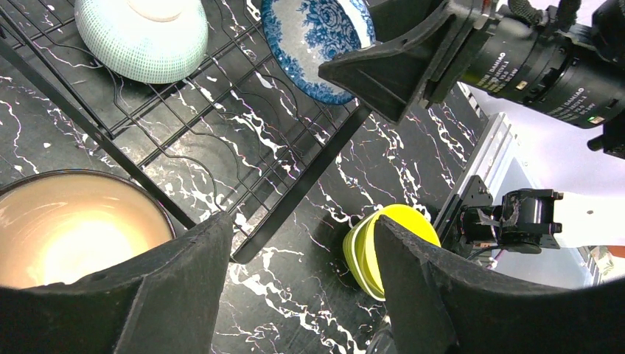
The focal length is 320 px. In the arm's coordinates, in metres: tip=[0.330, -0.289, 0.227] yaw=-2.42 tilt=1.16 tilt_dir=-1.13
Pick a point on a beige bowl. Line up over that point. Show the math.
Beige bowl: pixel (66, 229)
Going straight down, the gripper lands at: (194, 231)
Error right in the picture ≈ -0.102 m
Error up in the picture ≈ -0.004 m
Picture right, in the arm's axes = (cos(yaw), sin(yaw)) = (cos(-2.42), sin(-2.42)) = (-0.751, -0.661)
Picture up, in the arm's axes = (-sin(yaw), cos(yaw)) = (0.661, -0.751)
Move = error right × picture right + error up × picture up = -0.102 × (-0.751, -0.661) + (-0.004) × (0.661, -0.751) = (0.074, 0.070) m
Target = tip + move = (0.330, -0.289) + (0.074, 0.070) = (0.404, -0.219) m
Length of the move = √(0.074² + 0.070²) = 0.102 m
Lined up already (within 0.02 m)? 0.102 ≥ 0.02, so no
